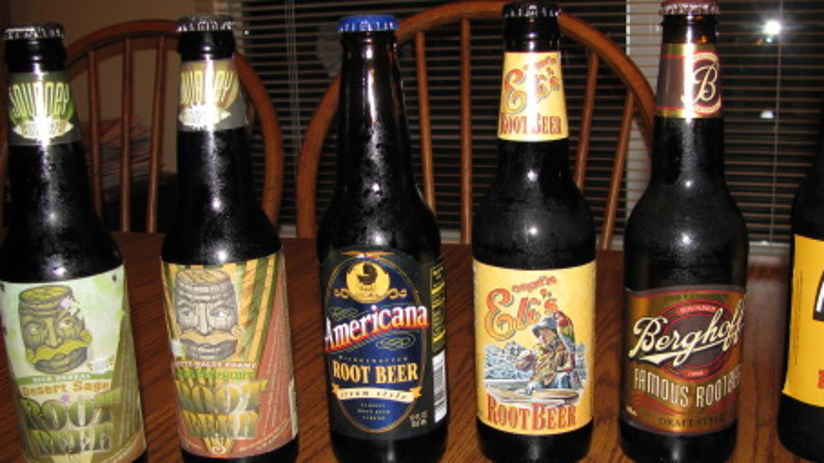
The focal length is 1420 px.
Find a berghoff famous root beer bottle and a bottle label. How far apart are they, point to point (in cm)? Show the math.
Berghoff famous root beer bottle: at (683, 264), depth ~ 71.1 cm
Bottle label: at (231, 356), depth ~ 70.1 cm
Gap across the image ~ 23.0 cm
Depth gap = 71.1 - 70.1 = 1.0 cm
Straight-line distance = sqrt(gap across the image**2 + depth gap**2) = sqrt(23.0**2 + 1.0**2) = 23.0 cm
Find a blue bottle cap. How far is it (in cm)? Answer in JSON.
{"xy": [367, 22], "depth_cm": 69.1}
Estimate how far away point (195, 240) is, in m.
0.700
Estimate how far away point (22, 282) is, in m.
0.681
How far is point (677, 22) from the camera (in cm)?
70.0
